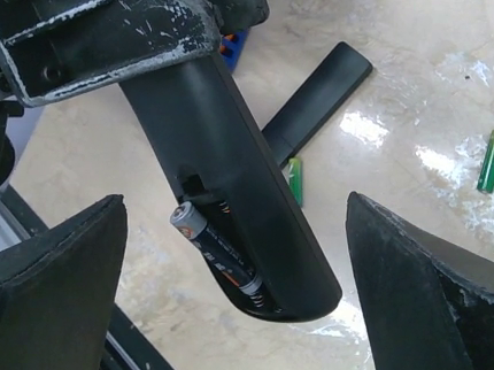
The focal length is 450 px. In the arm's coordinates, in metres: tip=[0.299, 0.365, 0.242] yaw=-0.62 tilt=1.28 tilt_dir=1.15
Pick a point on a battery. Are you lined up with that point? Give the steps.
Battery: at (187, 217)
Where the gripper would land if lowered straight down: (234, 203)
Error right in the image ≈ -0.015 m
Error up in the image ≈ -0.003 m
Image right, in the arm's axes = (cos(yaw), sin(yaw)) = (cos(-0.62), sin(-0.62)) = (0.814, -0.581)
Image up, in the arm's axes = (-sin(yaw), cos(yaw)) = (0.581, 0.814)
Move = error right · image right + error up · image up = -0.015 · (0.814, -0.581) + (-0.003) · (0.581, 0.814) = (-0.014, 0.006) m
Target = tip + move = (0.299, 0.365) + (-0.014, 0.006) = (0.285, 0.371) m
Distance to move = √((-0.014)² + 0.006²) = 0.015 m
Lined up (within 0.02 m)? 0.015 < 0.02, so yes
